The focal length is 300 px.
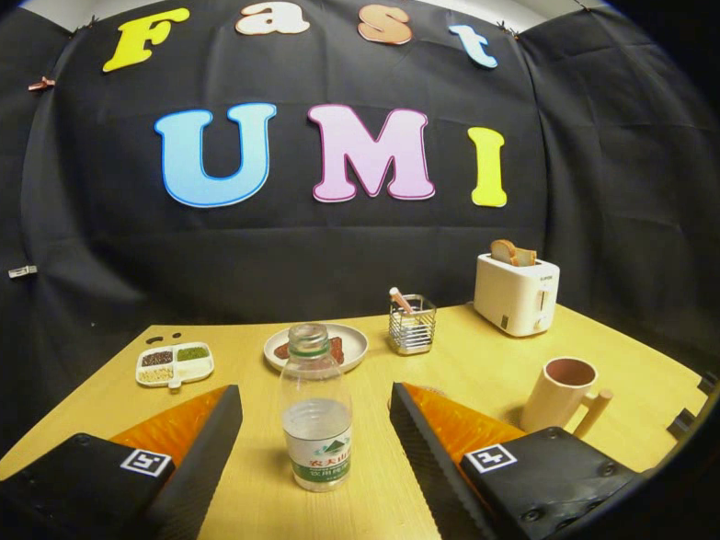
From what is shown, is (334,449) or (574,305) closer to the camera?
(334,449)

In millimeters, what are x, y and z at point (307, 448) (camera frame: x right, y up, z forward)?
(-36, -160, 194)

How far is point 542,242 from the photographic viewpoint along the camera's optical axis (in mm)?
1063

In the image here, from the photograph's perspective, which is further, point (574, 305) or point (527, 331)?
point (574, 305)

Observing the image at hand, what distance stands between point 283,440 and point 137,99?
0.97 meters

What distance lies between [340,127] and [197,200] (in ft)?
1.41

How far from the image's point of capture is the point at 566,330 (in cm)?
59.2

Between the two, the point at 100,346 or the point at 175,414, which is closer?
the point at 175,414

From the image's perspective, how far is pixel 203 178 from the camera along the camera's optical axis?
0.63m

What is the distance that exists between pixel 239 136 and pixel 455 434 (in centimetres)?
78.3

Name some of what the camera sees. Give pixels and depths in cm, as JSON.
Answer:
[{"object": "divided dish", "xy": [174, 363], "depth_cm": 44.4}, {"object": "bottle", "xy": [317, 412], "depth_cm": 19.3}, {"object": "plate", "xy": [357, 340], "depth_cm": 60.5}]

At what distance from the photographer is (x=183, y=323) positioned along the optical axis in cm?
69.6

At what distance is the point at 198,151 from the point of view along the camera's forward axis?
611 millimetres

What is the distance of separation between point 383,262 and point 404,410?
2.277 ft

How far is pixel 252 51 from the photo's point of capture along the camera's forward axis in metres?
0.60

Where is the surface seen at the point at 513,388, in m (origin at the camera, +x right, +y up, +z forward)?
(0.248, -0.210, 0.396)

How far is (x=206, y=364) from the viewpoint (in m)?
0.46

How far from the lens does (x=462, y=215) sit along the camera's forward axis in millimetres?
884
